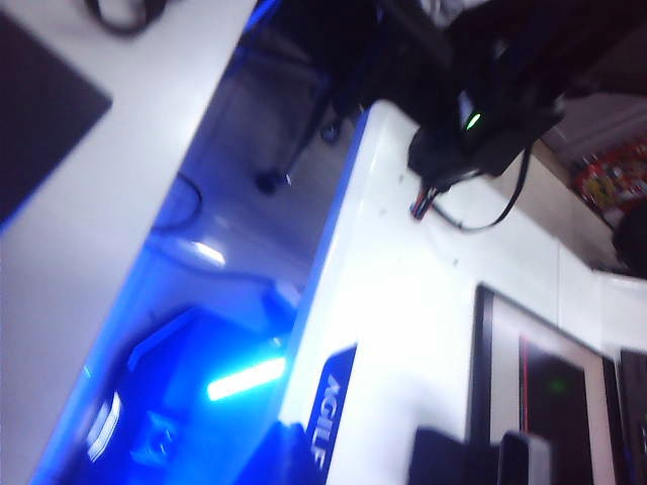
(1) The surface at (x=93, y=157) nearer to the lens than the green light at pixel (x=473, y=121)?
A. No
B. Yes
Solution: B
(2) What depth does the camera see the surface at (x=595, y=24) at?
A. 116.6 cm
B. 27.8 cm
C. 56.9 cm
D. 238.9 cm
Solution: B
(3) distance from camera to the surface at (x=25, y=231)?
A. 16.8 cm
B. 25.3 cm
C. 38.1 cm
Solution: B
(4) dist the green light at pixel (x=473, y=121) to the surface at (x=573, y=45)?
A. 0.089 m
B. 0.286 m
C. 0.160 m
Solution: A
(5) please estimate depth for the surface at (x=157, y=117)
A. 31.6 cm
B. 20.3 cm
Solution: A
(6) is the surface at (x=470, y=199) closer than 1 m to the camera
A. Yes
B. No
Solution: A
